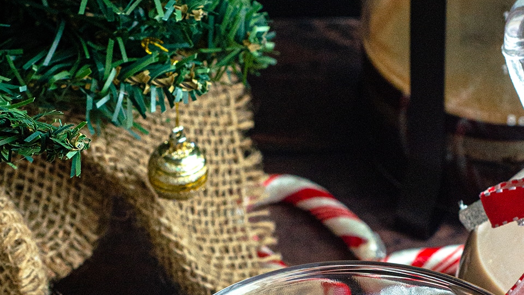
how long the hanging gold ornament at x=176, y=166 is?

Around 27 mm, longest side.

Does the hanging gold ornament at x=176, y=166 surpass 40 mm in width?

nope

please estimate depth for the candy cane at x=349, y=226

The depth is 539 mm.

